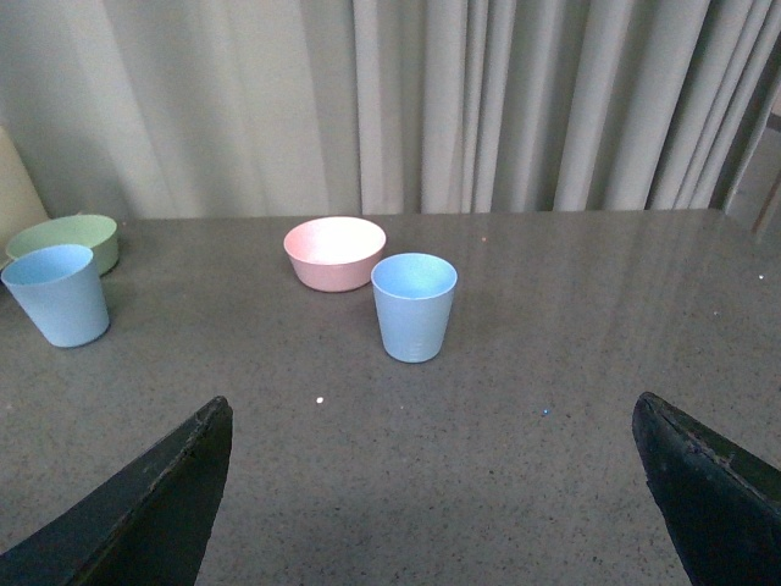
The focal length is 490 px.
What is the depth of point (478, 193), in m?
0.71
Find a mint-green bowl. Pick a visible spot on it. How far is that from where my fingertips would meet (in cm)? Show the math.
Where the fingertips would meet: pixel (428, 408), depth ≈ 10.0 cm
Mint-green bowl: pixel (90, 231), depth ≈ 63.3 cm
Forward = object depth - fingertip depth = 63.3 - 10.0 = 53.3 cm
Right of the fingertips ≈ -40.2 cm
Down from the fingertips ≈ -11.1 cm
Straight-line distance = sqrt(forward^2 + right^2 + down^2) = sqrt(53.3^2 + (-40.2)^2 + (-11.1)^2) = 67.7 cm
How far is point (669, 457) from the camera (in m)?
0.09
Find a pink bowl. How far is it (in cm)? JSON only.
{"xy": [334, 250], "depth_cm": 62.0}
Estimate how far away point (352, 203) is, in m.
0.73
